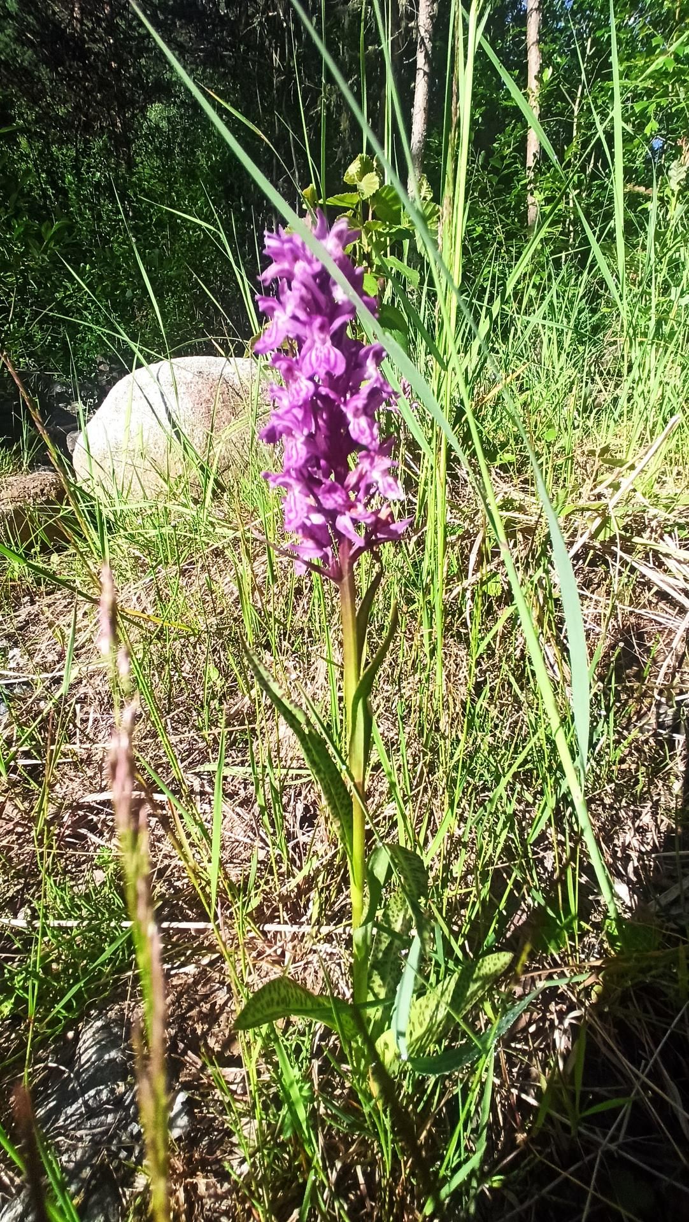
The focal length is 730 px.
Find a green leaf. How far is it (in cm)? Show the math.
Position in the image: (311, 751)
Edge pixels: (242, 641), (349, 859)
Apparent size = √((349 - 242)² + (859 - 641)²) = 243 px
Real size ≈ 7.0 cm
Distance = focal length · real size / apparent size = 730 · 7.0 / 243 = 21.0 cm
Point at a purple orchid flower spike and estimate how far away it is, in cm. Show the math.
Position in the image: (325, 406)
Edge pixels: (318, 215), (344, 575)
Apparent size = √((344 - 318)² + (575 - 215)²) = 361 px
Real size ≈ 11.4 cm
Distance = focal length · real size / apparent size = 730 · 11.4 / 361 = 23.1 cm
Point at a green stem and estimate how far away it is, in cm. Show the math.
Position in the image: (355, 765)
Edge pixels: (344, 545), (362, 1004)
Apparent size = √((362 - 344)² + (1004 - 545)²) = 459 px
Real size ≈ 13.8 cm
Distance = focal length · real size / apparent size = 730 · 13.8 / 459 = 21.9 cm
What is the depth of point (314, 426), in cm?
23.2
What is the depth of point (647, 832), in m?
0.310
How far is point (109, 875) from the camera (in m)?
0.307
